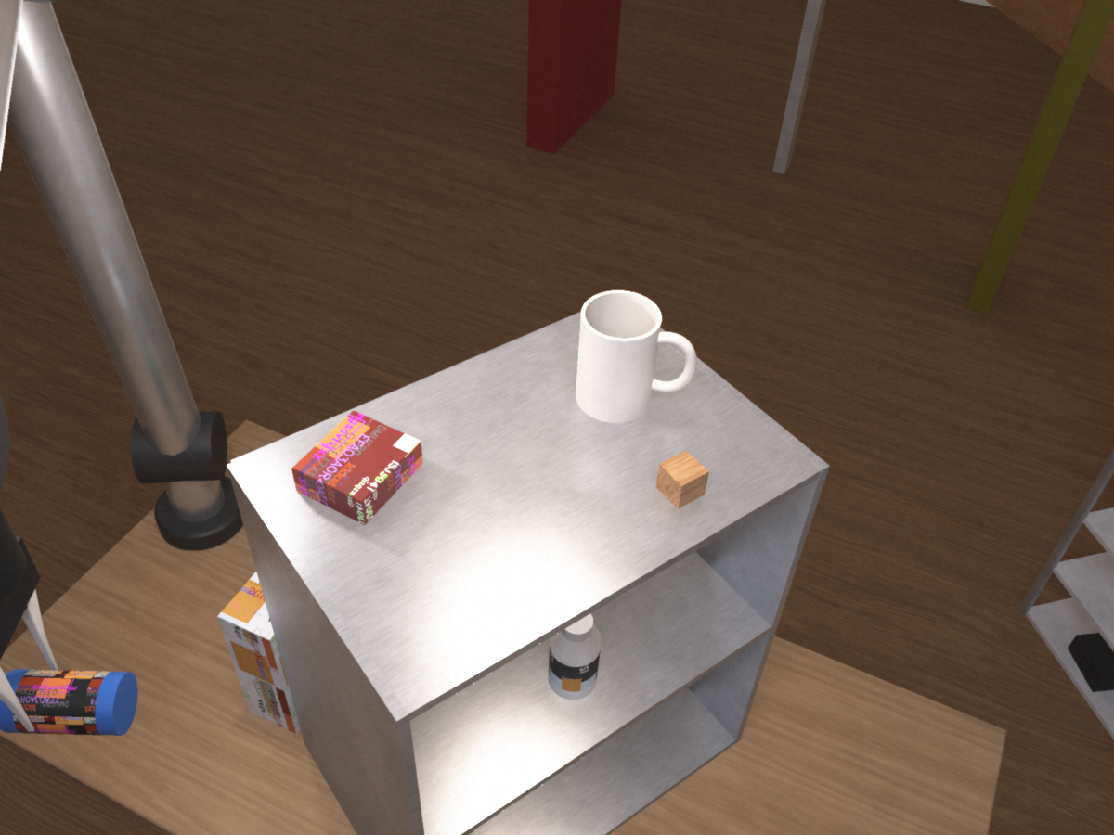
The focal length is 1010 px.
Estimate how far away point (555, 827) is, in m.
1.14
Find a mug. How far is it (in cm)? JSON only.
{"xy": [623, 363], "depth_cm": 87.7}
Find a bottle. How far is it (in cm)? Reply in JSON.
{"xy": [575, 660], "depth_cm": 94.2}
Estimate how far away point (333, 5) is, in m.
4.43
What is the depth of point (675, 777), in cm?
118.9
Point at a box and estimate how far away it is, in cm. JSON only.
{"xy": [357, 467], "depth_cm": 83.7}
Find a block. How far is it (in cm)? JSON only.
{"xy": [681, 479], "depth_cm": 83.9}
